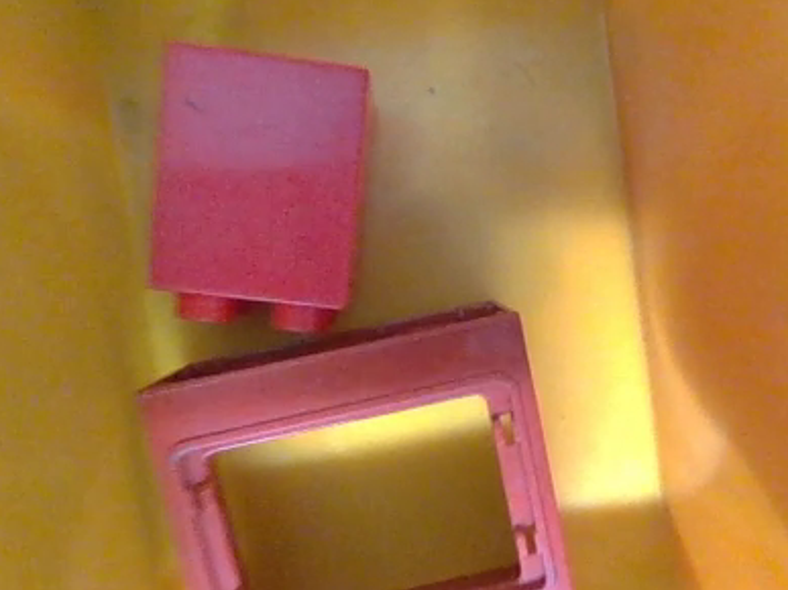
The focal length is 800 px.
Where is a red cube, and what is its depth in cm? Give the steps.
Position in the image: (263, 133)
Edges: (250, 307), (269, 55)
Apparent span = sqrt((269 - 250)^2 + (307 - 55)^2) = 253 px
True span ≈ 3.9 cm
Distance = focal length * true span / apparent span = 800 * 3.9 / 253 = 12.3 cm
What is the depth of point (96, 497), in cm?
12.7
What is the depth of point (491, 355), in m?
0.13
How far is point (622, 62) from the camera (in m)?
0.15
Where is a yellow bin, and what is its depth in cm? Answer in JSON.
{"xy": [630, 68], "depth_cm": 14.7}
